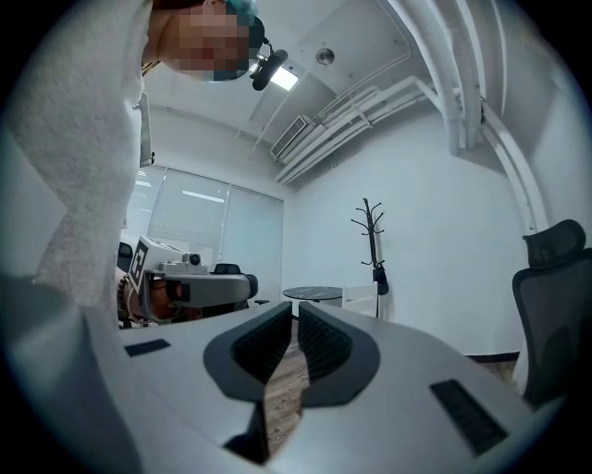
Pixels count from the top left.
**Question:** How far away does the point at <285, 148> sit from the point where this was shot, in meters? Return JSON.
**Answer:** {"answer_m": 1.963}

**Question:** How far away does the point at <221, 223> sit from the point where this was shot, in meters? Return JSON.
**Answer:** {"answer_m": 1.941}

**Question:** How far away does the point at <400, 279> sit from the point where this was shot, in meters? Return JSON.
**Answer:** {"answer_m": 1.147}

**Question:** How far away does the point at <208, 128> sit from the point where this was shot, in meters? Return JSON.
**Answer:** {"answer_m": 1.897}

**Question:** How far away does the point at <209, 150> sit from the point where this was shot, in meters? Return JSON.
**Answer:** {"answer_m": 1.908}

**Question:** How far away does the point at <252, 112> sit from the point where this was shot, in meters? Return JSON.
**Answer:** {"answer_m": 1.655}

